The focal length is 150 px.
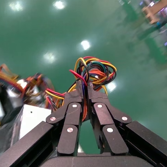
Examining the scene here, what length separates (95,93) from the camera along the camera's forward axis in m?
0.14

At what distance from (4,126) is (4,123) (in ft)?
0.04

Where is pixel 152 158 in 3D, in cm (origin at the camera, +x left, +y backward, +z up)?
(-3.8, -8.4, -4.1)

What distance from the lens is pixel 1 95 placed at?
0.37 m

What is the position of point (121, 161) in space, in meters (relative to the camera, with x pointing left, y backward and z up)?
(-0.016, -0.065, -0.033)

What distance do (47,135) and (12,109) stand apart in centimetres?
32.1

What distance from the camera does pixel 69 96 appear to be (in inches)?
5.25

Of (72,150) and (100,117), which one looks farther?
(100,117)

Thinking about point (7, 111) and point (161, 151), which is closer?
point (161, 151)

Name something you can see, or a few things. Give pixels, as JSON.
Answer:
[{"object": "box", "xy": [33, 120]}, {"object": "wires", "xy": [96, 71]}]

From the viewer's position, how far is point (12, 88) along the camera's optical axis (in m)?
0.37

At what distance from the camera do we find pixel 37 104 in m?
0.39

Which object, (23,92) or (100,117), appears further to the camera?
(23,92)

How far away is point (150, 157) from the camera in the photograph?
85 mm

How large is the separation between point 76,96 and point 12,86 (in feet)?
0.96

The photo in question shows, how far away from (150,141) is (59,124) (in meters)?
0.06

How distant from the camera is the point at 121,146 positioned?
0.08 m

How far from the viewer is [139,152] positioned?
0.09 m
